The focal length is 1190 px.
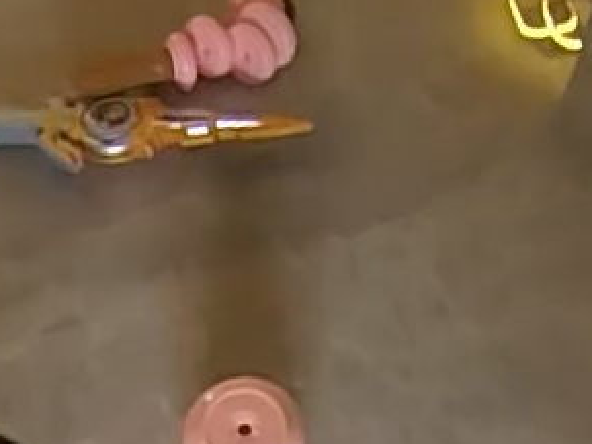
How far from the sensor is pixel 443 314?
820 millimetres

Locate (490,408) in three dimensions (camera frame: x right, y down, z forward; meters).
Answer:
(0.126, 0.120, 0.798)

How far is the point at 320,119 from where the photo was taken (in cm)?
87.4

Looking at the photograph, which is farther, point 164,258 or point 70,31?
point 70,31

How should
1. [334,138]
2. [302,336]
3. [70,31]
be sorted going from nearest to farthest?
1. [302,336]
2. [334,138]
3. [70,31]

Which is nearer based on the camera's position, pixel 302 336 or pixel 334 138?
pixel 302 336

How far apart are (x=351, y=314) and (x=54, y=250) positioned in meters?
0.220

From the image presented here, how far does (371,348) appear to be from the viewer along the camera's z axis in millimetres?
813

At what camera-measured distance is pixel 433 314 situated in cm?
81.9

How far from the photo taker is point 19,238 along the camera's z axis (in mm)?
865

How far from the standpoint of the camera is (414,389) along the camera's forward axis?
804mm

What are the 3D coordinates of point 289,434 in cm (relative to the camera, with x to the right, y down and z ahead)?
(-0.4, 11.9, 68.2)

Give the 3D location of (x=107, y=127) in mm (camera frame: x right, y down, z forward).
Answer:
(-137, -68, 855)

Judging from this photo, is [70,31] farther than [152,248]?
Yes

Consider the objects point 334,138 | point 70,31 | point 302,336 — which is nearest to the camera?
point 302,336

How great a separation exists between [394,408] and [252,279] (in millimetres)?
125

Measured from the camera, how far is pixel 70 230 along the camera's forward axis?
862mm

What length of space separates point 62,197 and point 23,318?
9.2 centimetres

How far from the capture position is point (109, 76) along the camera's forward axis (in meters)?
0.888

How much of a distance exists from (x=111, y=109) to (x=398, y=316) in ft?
0.830

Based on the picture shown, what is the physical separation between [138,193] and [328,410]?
0.224m

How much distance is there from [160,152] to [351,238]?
0.153 metres

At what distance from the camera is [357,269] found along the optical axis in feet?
2.733
